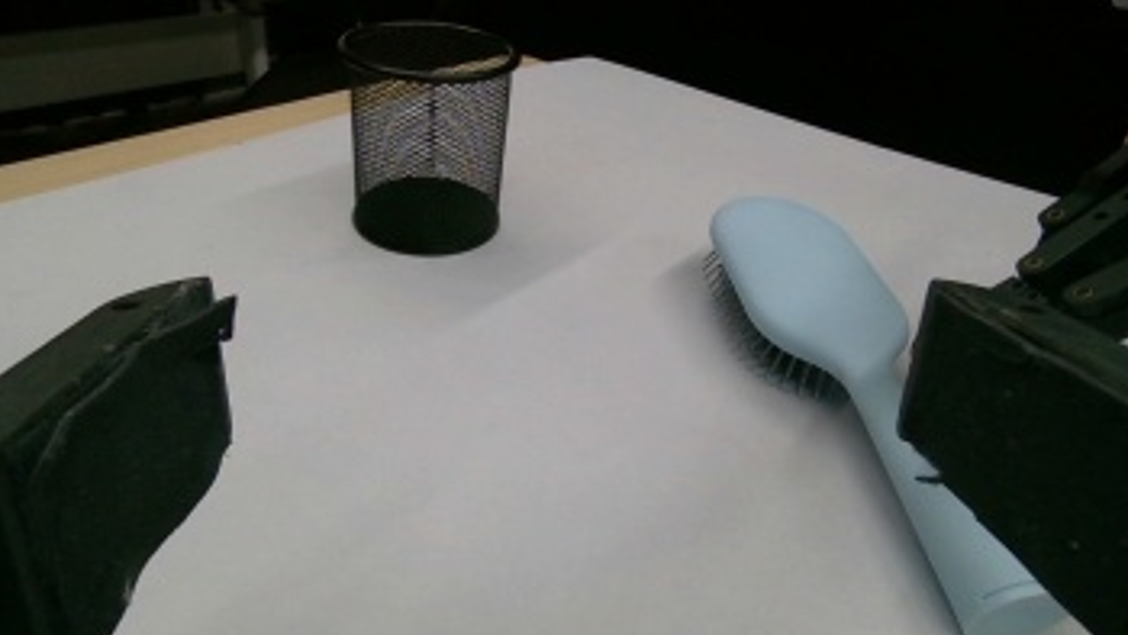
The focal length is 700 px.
At its longest, the cup at (430, 136) measures roughly 12.5cm.
Edge to edge, the cup at (430, 136) spans 7.6cm.
Relative to the camera, the cup at (430, 136) sits at a depth of 33.3cm.
The camera's distance to the hairbrush at (820, 304) comes out to 29.5cm.
